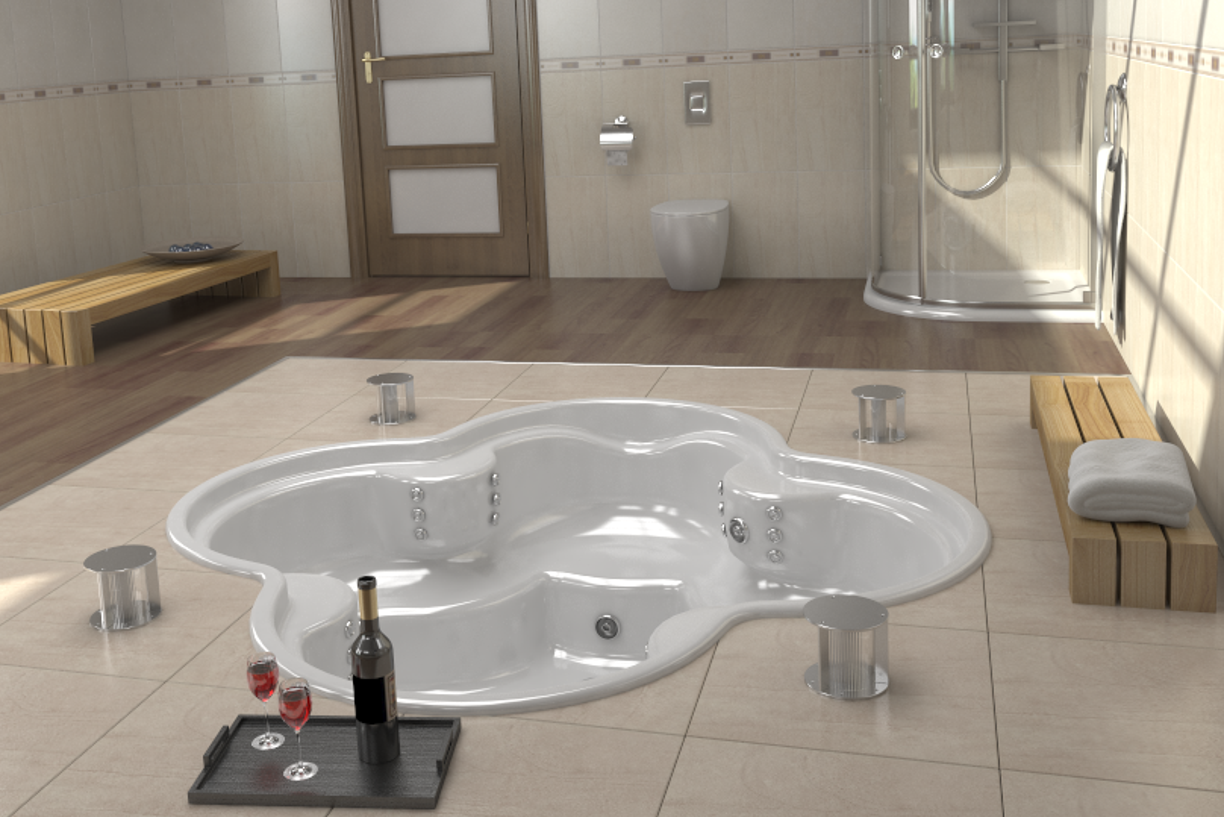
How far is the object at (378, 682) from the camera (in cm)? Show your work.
Edge pixels: (366, 575), (379, 763)
Real span ≈ 31.1 cm
Apparent span = sqrt((379 - 366)^2 + (763 - 575)^2) = 188 px
Focal length ≈ 1340 px
Distance = focal length * real span / apparent span = 1340 * 31.1 / 188 = 221.7 cm
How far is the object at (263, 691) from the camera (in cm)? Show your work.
Edge pixels: (261, 651), (267, 750)
Real span ≈ 17.0 cm
Apparent span = sqrt((267 - 261)^2 + (750 - 651)^2) = 99 px
Distance = focal length * real span / apparent span = 1340 * 17.0 / 99 = 230.1 cm
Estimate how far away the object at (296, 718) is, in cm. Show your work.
Edge pixels: (294, 677), (301, 781)
Real span ≈ 17.0 cm
Apparent span = sqrt((301 - 294)^2 + (781 - 677)^2) = 104 px
Distance = focal length * real span / apparent span = 1340 * 17.0 / 104 = 219.0 cm
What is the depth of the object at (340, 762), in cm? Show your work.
Edge pixels: (202, 757), (451, 762)
Real span ≈ 41.3 cm
Apparent span = sqrt((451 - 202)^2 + (762 - 757)^2) = 249 px
Distance = focal length * real span / apparent span = 1340 * 41.3 / 249 = 222.3 cm
